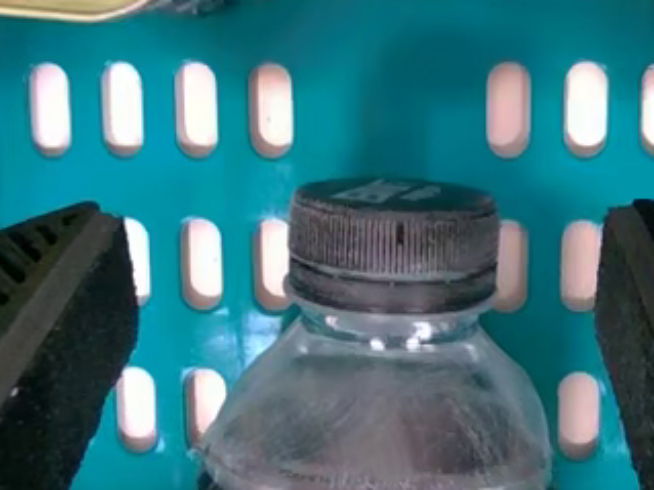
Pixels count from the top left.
The z-distance from the camera to the spot at (x=474, y=216) is 13.7 centimetres.
Looking at the spot at (x=179, y=64) and the spot at (x=417, y=263), the one further back is the spot at (x=179, y=64).
As far as I can tell, the spot at (x=171, y=3) is 15.4 centimetres from the camera.
